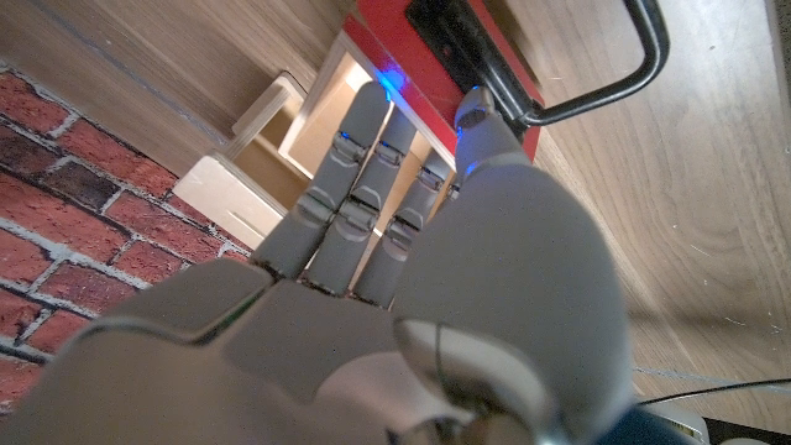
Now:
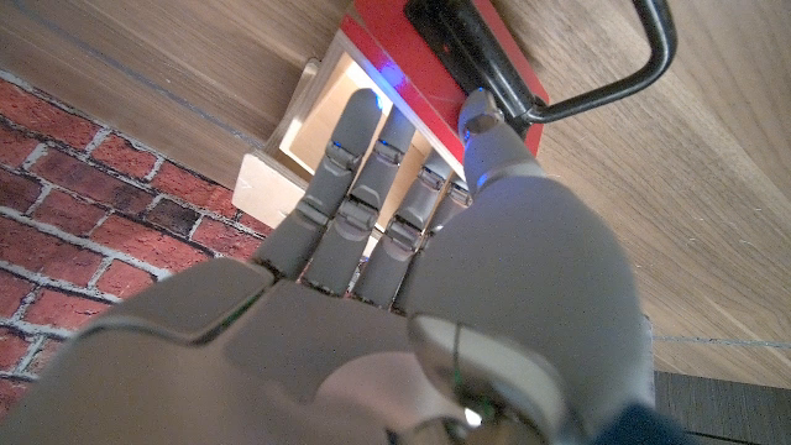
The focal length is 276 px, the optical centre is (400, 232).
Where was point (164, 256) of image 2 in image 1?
[64, 229]
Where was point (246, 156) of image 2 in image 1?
[205, 156]
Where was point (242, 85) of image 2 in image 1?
[202, 72]
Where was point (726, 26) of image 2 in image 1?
[602, 145]
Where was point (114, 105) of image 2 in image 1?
[19, 43]
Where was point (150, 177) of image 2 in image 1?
[56, 134]
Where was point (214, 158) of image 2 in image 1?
[148, 131]
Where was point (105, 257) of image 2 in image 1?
out of view
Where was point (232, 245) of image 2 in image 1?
[156, 227]
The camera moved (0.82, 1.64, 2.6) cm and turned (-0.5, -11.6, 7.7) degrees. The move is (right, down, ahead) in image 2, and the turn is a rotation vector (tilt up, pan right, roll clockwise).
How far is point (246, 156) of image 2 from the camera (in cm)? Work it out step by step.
Same point in image 1: (205, 156)
Lens distortion: small
Without the rotation = (205, 156) rotated by (0.5, 11.6, -7.7) degrees = (272, 182)
Disparity in x = 272 - 246 = 26 px
Pixels from centre = 272 - 400 = -128 px
Depth = (focal length · move right - pixels from centre · move ahead) / disparity = (276 · 0.82 - (-128) · 2.6) / 26 = (226.32 - (-332.8)) / 26 = 559.12 / 26 = 21.5 cm
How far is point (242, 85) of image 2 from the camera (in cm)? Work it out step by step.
Same point in image 1: (202, 72)
Lens distortion: small, but non-square pixels can throw off triangulation
Estimated depth ≈ 31.6 cm
